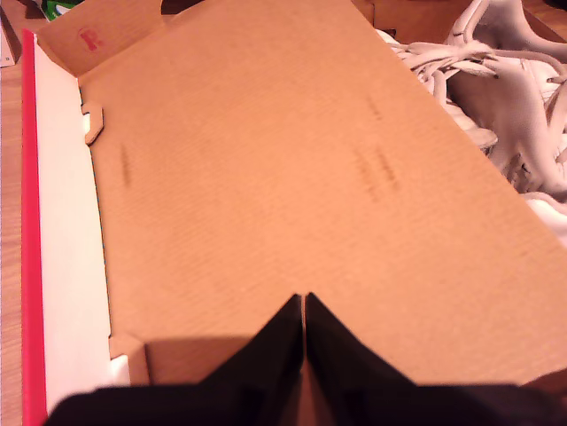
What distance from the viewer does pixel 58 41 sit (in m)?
0.312

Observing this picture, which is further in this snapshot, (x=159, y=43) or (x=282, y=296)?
(x=159, y=43)

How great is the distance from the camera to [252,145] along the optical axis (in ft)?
0.753

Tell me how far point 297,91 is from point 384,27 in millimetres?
215

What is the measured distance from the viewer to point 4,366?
0.209 metres

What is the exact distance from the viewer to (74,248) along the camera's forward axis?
21.7 cm

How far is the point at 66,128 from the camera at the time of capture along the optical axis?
270mm

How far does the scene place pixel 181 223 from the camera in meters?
0.222

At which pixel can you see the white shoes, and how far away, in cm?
(505, 98), 26.4 cm

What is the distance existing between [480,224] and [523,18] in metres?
0.273

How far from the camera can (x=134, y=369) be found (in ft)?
0.621

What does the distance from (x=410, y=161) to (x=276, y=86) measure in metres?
0.101

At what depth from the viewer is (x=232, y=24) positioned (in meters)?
0.289

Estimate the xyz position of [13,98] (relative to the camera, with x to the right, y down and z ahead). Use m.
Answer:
(-0.229, -0.101, 0.328)

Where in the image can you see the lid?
(266, 177)

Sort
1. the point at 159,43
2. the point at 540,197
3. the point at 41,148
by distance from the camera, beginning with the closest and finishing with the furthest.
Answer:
the point at 540,197
the point at 41,148
the point at 159,43

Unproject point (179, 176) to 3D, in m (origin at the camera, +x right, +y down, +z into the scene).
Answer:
(-0.068, -0.027, 0.239)

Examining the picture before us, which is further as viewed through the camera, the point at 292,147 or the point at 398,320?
the point at 292,147

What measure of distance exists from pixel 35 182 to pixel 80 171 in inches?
1.39
